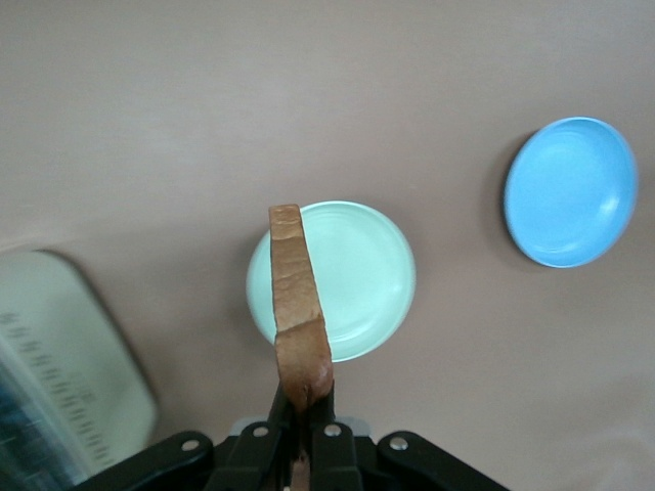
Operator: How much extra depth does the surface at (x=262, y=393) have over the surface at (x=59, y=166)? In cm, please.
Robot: Close to 9.6 centimetres.
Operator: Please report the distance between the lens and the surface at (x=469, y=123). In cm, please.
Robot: Looks like 49.5 centimetres.
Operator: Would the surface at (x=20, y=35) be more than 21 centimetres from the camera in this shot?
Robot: yes
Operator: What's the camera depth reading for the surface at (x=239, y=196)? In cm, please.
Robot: Its depth is about 45.3 centimetres.
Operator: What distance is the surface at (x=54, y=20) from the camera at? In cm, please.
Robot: The surface at (x=54, y=20) sits about 38.5 centimetres away.
